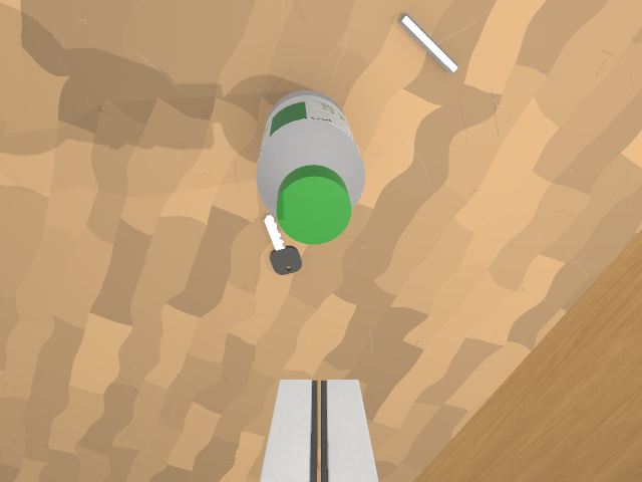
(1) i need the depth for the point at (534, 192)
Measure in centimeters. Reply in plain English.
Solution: Estimated at 30.9 cm.
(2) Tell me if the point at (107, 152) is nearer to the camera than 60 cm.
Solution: Yes
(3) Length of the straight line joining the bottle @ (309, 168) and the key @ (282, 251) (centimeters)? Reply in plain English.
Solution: Roughly 14.1 cm in a straight line.
